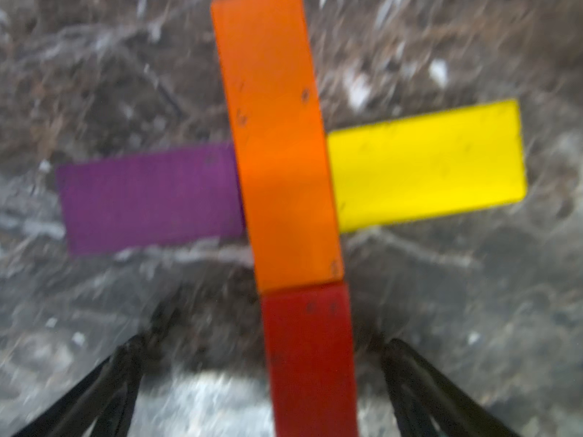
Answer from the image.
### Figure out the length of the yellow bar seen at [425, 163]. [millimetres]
Estimated 61 millimetres.

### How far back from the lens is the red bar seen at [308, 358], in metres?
About 0.082 metres from the camera.

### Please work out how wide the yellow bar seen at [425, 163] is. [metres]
It measures about 0.031 metres.

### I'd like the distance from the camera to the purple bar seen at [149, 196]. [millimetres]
80 millimetres or so.

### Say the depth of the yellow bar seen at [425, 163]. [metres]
Depth: 0.078 metres.

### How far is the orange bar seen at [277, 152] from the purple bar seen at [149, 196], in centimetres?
Looks like 4.4 centimetres.

